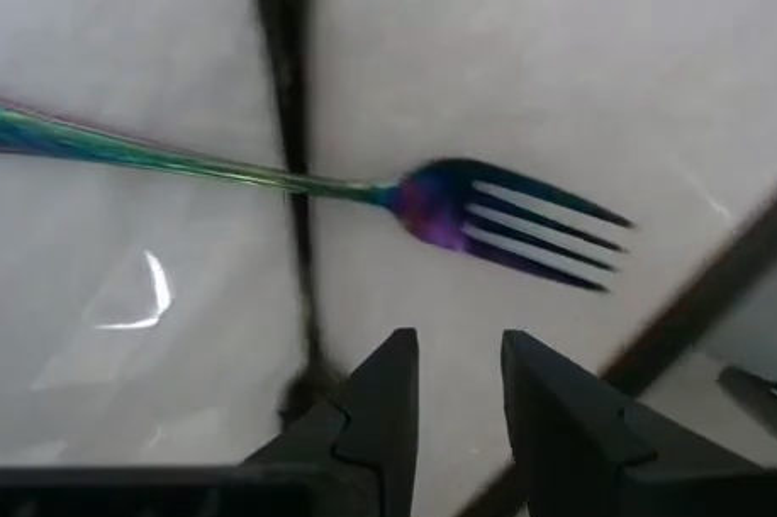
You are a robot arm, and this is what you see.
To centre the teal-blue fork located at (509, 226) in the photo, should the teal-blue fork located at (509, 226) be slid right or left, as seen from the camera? left
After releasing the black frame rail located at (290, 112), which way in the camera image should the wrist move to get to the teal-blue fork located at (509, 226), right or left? right
